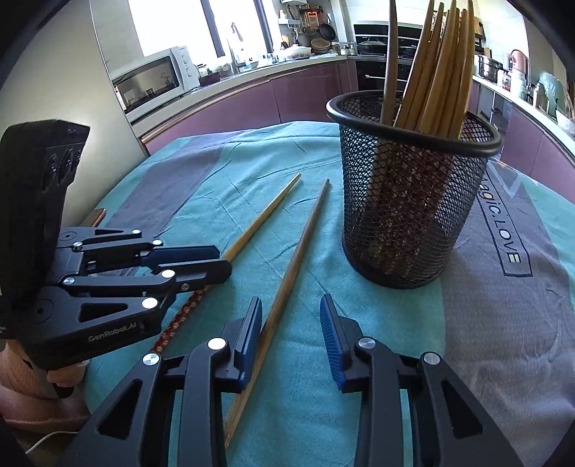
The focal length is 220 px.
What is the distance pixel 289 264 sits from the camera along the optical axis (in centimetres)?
15.0

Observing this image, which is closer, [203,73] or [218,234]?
[218,234]

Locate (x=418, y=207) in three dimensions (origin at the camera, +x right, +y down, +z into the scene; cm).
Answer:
(5.5, -1.8, 8.1)

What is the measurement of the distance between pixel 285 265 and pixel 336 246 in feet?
0.13

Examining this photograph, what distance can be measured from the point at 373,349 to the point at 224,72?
5.390 feet

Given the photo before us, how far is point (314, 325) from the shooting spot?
0.12m

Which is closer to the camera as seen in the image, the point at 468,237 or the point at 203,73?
the point at 468,237

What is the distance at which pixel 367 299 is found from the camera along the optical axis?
125 mm

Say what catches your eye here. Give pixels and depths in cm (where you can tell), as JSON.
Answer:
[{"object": "darker plain wooden chopstick", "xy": [288, 280], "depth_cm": 14.2}, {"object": "black wire-mesh cup", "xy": [410, 194]}]

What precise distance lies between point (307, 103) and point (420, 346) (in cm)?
154.2

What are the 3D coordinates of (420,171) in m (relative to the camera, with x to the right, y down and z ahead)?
(0.049, -0.029, 0.067)

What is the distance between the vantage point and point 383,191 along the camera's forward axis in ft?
0.28

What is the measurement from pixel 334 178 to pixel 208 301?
160mm

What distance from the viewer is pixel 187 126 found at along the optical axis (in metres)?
0.61

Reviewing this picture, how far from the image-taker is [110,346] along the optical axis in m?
0.06

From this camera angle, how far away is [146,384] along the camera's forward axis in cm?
5.1

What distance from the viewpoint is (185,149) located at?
37.6 centimetres

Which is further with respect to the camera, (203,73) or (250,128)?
(203,73)
